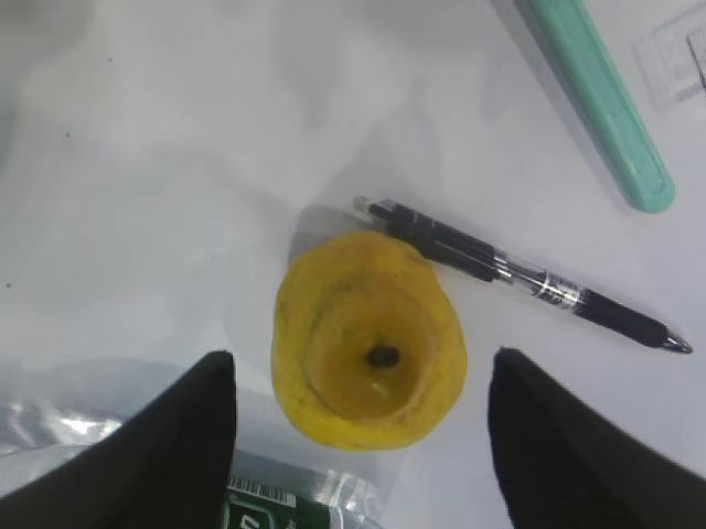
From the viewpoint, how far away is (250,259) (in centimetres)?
20.7

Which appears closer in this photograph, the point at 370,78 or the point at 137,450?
the point at 137,450

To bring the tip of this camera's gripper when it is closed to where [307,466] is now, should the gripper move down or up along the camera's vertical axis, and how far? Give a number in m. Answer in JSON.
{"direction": "down", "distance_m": 0.060}

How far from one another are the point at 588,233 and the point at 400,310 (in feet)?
0.366

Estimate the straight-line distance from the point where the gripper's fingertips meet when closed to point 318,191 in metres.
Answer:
0.100

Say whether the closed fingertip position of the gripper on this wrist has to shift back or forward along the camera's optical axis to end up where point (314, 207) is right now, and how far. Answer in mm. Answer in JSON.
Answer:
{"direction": "forward", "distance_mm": 85}

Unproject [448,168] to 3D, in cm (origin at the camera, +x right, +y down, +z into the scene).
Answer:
(3.6, -3.0, 20.6)

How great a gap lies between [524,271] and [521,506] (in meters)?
0.121

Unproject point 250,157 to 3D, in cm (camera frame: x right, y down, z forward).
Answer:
(-3.8, -3.3, 20.0)

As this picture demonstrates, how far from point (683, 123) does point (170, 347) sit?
0.215 meters

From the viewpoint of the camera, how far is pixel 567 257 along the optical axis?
0.216 m

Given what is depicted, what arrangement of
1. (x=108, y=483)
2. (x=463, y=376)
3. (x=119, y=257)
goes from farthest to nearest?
(x=119, y=257)
(x=463, y=376)
(x=108, y=483)

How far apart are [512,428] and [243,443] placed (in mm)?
147

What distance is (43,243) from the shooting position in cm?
20.1

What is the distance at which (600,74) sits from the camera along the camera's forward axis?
0.649 ft

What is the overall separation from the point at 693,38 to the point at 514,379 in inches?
6.80

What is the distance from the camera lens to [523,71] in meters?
0.201

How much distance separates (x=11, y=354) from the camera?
0.685 ft

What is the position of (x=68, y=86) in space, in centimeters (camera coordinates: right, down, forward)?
(-9.9, -5.6, 19.1)

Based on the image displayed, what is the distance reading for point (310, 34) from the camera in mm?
193

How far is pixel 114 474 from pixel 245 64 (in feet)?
0.503

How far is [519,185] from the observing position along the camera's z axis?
0.209 meters

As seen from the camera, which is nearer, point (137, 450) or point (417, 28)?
point (137, 450)

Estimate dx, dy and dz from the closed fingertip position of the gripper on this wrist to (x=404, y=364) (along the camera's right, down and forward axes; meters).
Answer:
(0.010, -0.003, 0.011)

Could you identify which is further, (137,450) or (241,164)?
(241,164)

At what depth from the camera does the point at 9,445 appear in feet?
0.708

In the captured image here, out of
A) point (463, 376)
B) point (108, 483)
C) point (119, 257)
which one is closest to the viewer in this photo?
point (108, 483)
